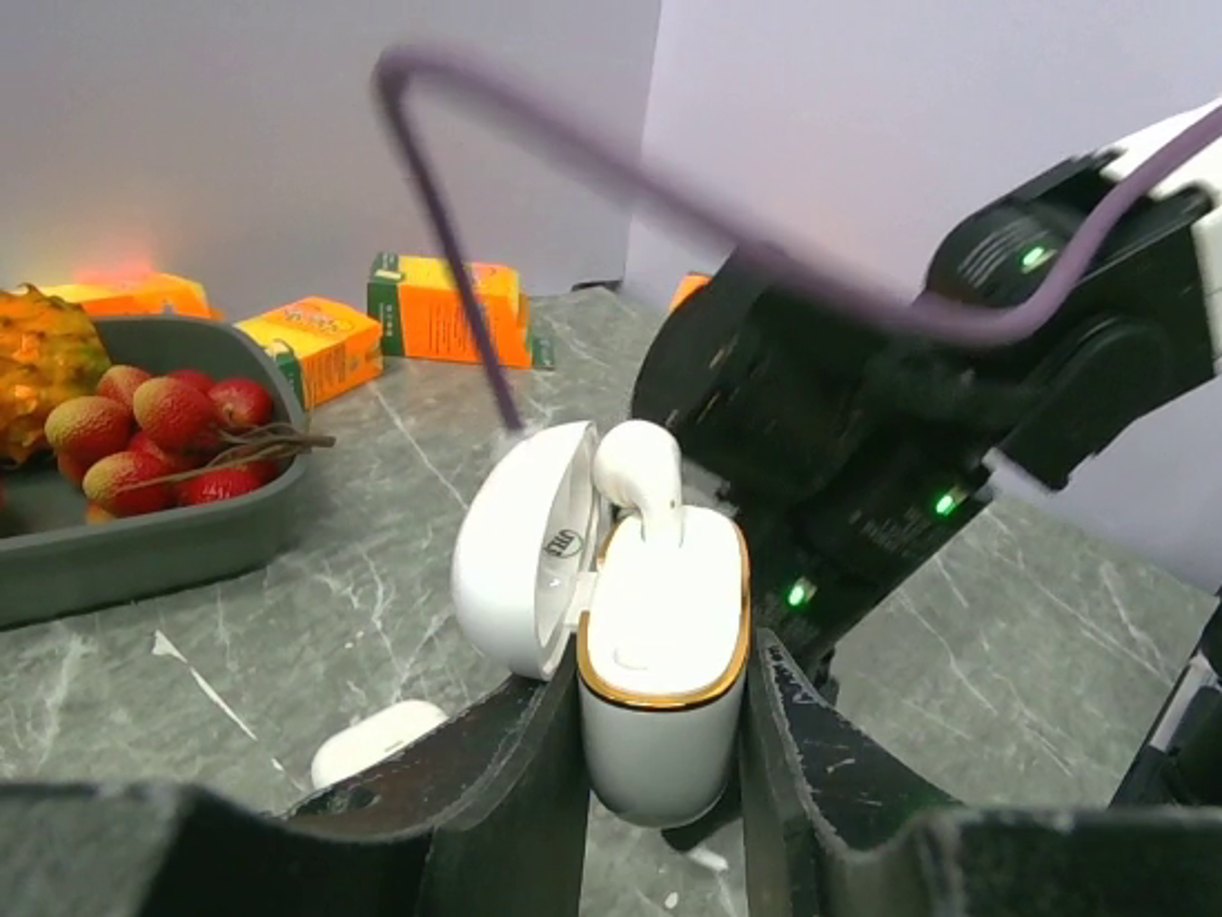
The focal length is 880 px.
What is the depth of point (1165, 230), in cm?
23.5
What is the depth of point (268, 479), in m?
0.507
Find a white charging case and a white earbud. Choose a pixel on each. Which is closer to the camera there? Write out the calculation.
White charging case: at (655, 617), depth ≈ 11.7 cm
White earbud: at (639, 457), depth ≈ 13.8 cm
Depths: 11.7 < 13.8
Answer: white charging case
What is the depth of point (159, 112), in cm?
62.4
